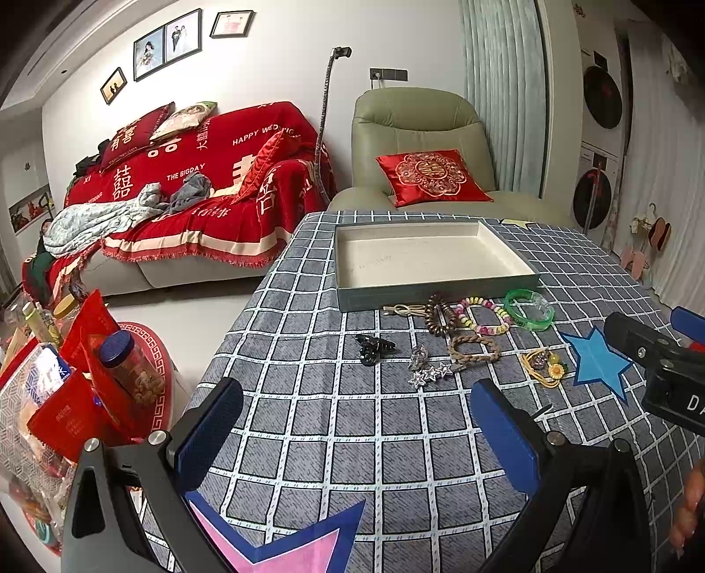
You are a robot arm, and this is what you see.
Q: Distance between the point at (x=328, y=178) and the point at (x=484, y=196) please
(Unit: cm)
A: 92.8cm.
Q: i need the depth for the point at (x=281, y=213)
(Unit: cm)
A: 99.1cm.
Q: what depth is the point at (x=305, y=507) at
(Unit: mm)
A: 154mm.
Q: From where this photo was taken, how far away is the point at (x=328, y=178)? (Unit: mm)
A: 1521mm.
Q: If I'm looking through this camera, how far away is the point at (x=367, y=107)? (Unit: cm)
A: 116.7cm.
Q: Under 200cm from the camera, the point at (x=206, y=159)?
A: Yes.
